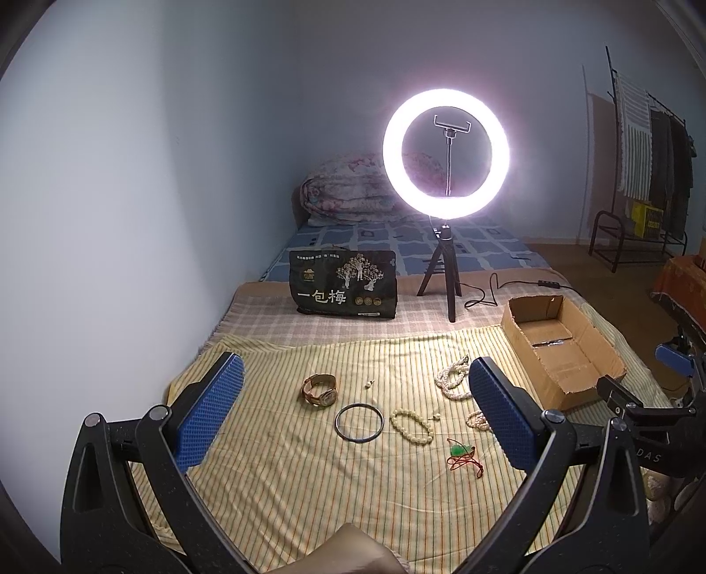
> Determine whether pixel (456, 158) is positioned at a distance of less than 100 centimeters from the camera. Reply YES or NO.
NO.
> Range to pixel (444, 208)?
51 centimeters.
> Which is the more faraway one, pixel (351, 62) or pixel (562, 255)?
Pixel (562, 255).
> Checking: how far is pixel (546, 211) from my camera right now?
169 centimeters.
